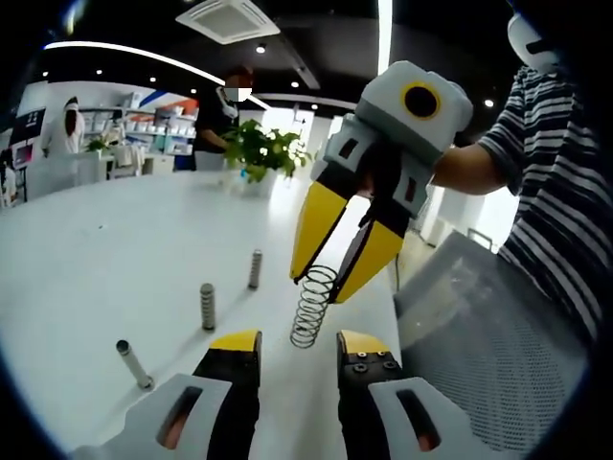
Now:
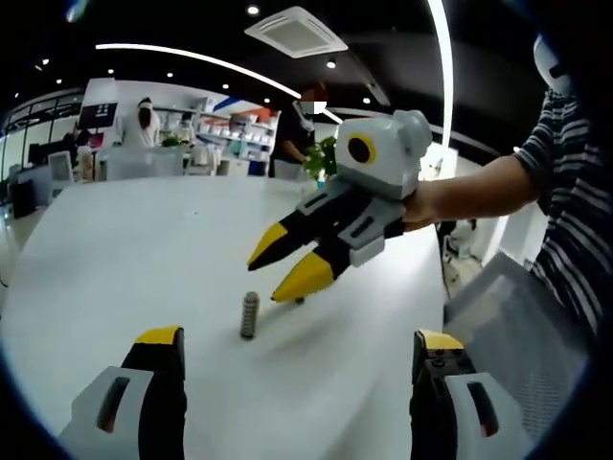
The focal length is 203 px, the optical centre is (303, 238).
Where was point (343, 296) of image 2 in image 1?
[266, 311]
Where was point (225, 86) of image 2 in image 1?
[152, 79]
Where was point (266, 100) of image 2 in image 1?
[193, 90]
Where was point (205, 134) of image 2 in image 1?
[131, 132]
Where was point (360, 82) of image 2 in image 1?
[289, 67]
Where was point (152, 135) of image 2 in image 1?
[77, 140]
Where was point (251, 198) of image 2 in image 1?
[165, 197]
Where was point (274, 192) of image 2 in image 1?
[192, 186]
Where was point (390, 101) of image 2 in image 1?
[319, 84]
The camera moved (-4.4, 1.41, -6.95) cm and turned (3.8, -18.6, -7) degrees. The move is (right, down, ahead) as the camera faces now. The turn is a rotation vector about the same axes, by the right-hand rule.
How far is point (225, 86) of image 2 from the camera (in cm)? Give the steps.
In image 1: (152, 79)
Lens distortion: too large to triangulate
Depth by eye ≈ 378.3 cm
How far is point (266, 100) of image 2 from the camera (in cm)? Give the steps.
In image 1: (193, 90)
Lens distortion: too large to triangulate
Depth by eye ≈ 450.8 cm
